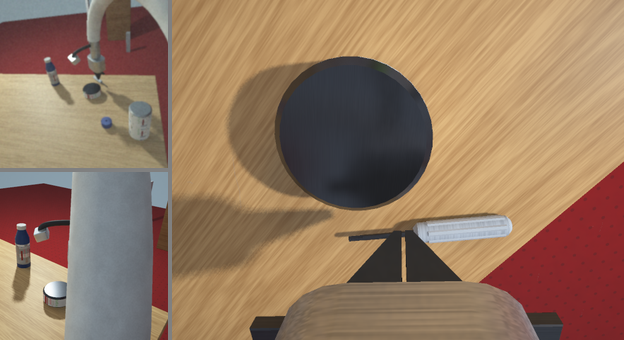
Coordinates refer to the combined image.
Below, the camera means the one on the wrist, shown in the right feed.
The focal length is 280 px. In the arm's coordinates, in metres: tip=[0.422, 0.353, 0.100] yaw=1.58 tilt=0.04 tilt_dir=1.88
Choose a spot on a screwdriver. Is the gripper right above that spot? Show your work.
Screwdriver: at (453, 229)
Going straight down, the gripper lands at: (400, 201)
Gap right in the image ≈ 0.035 m
Gap up in the image ≈ -0.016 m
Image right, in the arm's axes = (cos(yaw), sin(yaw)) = (cos(1.58), sin(1.58)) = (-0.009, 1.000)
Image up, in the arm's axes = (-sin(yaw), cos(yaw)) = (-1.000, -0.009)
Move = gap right × image right + gap up × image up = 0.035 × (-0.009, 1.000) + (-0.016) × (-1.000, -0.009) = (0.016, 0.035) m
Goal = tip + move = (0.422, 0.353) + (0.016, 0.035) = (0.438, 0.388) m
Length of the move = √(0.016² + 0.035²) = 0.038 m
Lined up (within 0.02 m)? 0.038 ≥ 0.02, so no
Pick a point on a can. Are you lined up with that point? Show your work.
Can: at (353, 133)
Going straight down, the gripper lands at: (400, 201)
Gap right in the image ≈ -0.024 m
Gap up in the image ≈ 0.058 m
Image right, in the arm's axes = (cos(yaw), sin(yaw)) = (cos(1.58), sin(1.58)) = (-0.009, 1.000)
Image up, in the arm's axes = (-sin(yaw), cos(yaw)) = (-1.000, -0.009)
Move = gap right × image right + gap up × image up = -0.024 × (-0.009, 1.000) + 0.058 × (-1.000, -0.009) = (-0.058, -0.025) m
Goal = tip + move = (0.422, 0.353) + (-0.058, -0.025) = (0.364, 0.328) m
Length of the move = √((-0.058)² + (-0.025)²) = 0.063 m
Lined up (within 0.02 m)? 0.063 ≥ 0.02, so no
